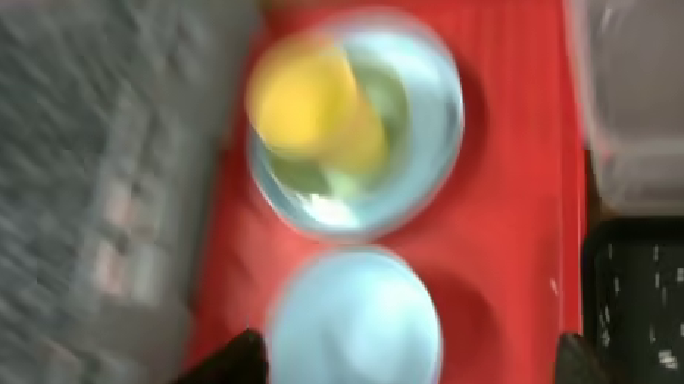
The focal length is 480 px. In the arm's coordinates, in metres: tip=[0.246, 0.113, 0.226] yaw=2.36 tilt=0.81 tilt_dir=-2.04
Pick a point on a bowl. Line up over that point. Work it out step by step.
Bowl: pixel (355, 342)
Going straight down, the gripper lands at: (522, 344)
Offset right in the image ≈ -0.115 m
Offset up in the image ≈ 0.001 m
Image right, in the arm's axes = (cos(yaw), sin(yaw)) = (cos(2.36), sin(2.36)) = (-0.710, 0.704)
Image up, in the arm's axes = (-sin(yaw), cos(yaw)) = (-0.704, -0.710)
Move = offset right × image right + offset up × image up = -0.115 × (-0.710, 0.704) + 0.001 × (-0.704, -0.710) = (0.081, -0.082) m
New position = tip + move = (0.246, 0.113) + (0.081, -0.082) = (0.327, 0.031) m
Length of the move = √(0.081² + (-0.082)²) = 0.115 m
Lined up already (within 0.02 m)? 0.115 ≥ 0.02, so no
